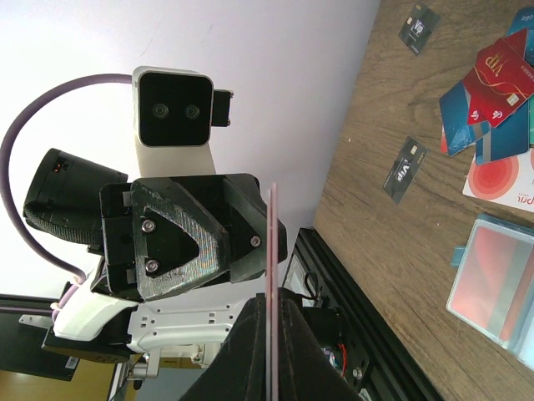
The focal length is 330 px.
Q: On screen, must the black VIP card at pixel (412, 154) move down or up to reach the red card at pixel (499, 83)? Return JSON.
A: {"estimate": "up"}
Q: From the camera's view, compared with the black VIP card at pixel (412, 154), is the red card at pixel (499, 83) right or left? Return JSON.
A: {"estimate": "right"}
